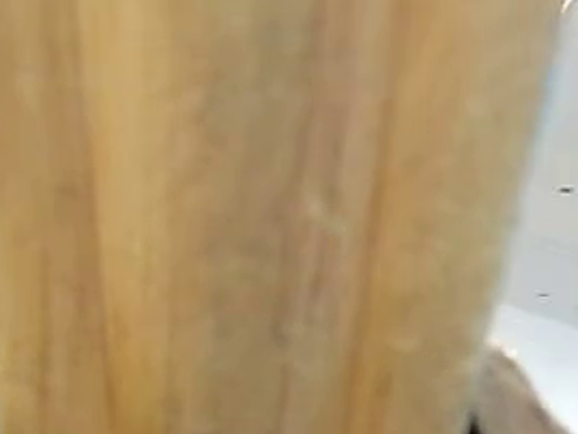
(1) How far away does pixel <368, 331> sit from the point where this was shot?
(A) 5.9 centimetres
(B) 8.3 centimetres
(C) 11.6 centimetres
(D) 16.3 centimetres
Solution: A
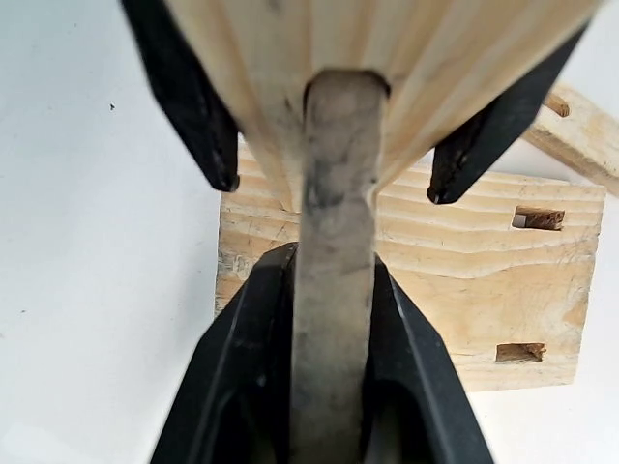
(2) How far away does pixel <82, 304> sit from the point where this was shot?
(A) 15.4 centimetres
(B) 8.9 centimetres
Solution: A
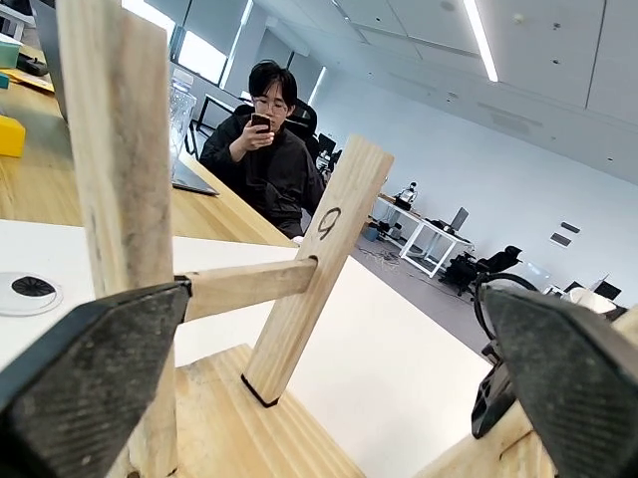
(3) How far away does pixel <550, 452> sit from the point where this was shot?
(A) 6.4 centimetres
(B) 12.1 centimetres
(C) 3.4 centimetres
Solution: A
